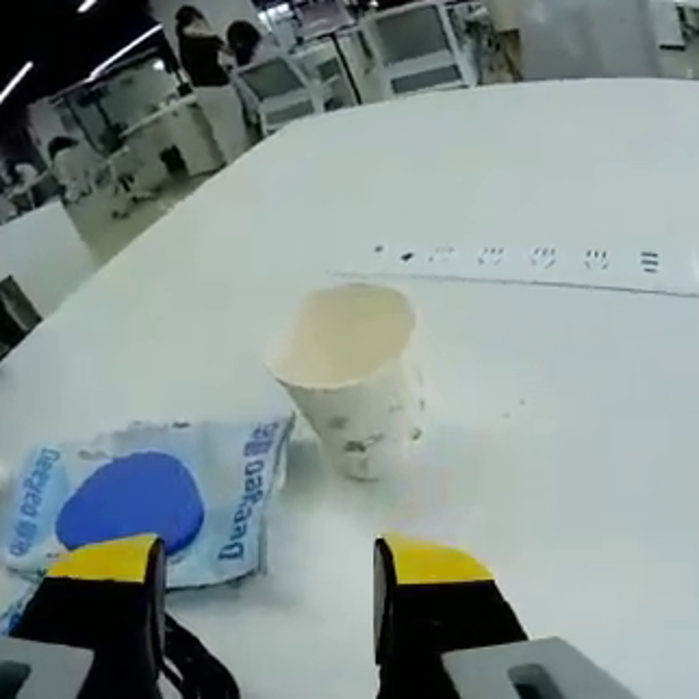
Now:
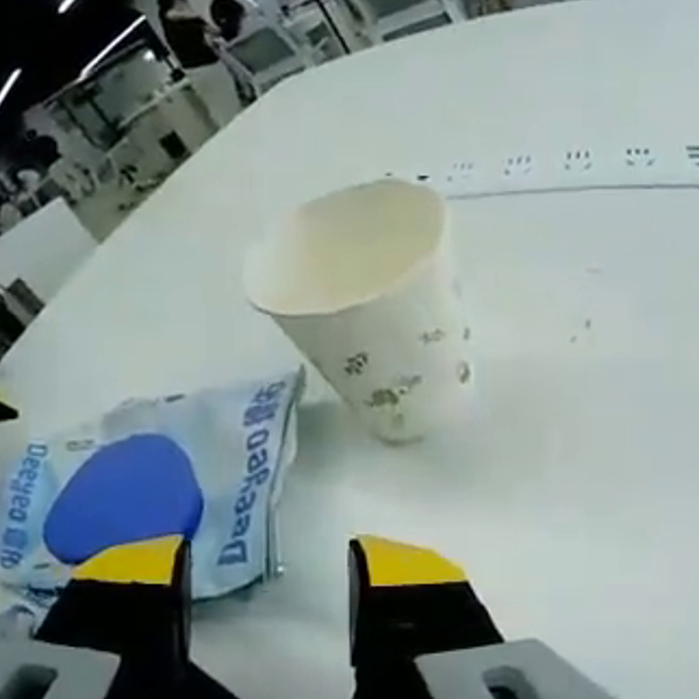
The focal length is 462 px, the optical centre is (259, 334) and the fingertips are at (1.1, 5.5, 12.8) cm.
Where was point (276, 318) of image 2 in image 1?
[284, 384]
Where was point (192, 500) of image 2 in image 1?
[194, 510]
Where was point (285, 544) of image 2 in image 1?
[273, 548]
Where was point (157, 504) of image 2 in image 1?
[161, 511]
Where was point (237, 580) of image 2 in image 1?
[234, 572]
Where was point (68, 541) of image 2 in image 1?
[78, 536]
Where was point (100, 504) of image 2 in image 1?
[110, 507]
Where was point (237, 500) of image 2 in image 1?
[236, 512]
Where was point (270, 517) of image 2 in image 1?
[263, 527]
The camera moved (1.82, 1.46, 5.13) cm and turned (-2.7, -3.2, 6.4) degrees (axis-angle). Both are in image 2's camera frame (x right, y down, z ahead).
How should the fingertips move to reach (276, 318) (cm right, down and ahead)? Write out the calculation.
Same point in image 1: (284, 384)
Lens distortion: small
Corrected for the turn = (284, 384) rotated by (2.7, 3.2, -6.4) degrees = (314, 358)
Disparity in y = 358 − 318 = 40 px
Pixels from centre = 358 − 334 = 24 px
Depth = (focal length × move down − pixels from centre × move ahead) / disparity = (462 × 1.46 − 24 × 5.13) / 40 = (674.52 − 123.12) / 40 = 551.4 / 40 = 13.8 cm
Right of the camera = (x − centre x) × depth / focal length = (276 − 259) × 13.8 / 462 = 0.5 cm
Down from the camera = (y − centre y) × depth / focal length = (318 − 334) × 13.8 / 462 = -0.5 cm
From the fingertips = (right, down, depth) − fingertips = (0.5, -0.5, 13.8) − (1.1, 5.5, 12.8) = (-0.6, -6.0, 1.0) cm
Would the fingertips close on that exact spot? no
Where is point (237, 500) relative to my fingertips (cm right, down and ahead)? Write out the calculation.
Same point in image 1: (236, 512)
Lens distortion: small
Corrected for the turn = (236, 512) rotated by (2.7, 3.2, -6.4) degrees = (280, 487)
Disparity in x = 280 − 237 = 43 px
Pixels from centre = 280 − 259 = 21 px
Depth = (focal length × move right − pixels from centre × move ahead) / disparity = (462 × 1.82 − 21 × 5.13) / 43 = (840.84 − 107.73) / 43 = 733.11 / 43 = 17.0 cm
Right of the camera ≈ -0.9 cm
Down from the camera ≈ 6.4 cm
From the fingertips = (right, down, depth) − fingertips = (-0.9, 6.4, 17.0) − (1.1, 5.5, 12.8) = (-2.0, 0.9, 4.2) cm
Would the fingertips close on that exact spot? no
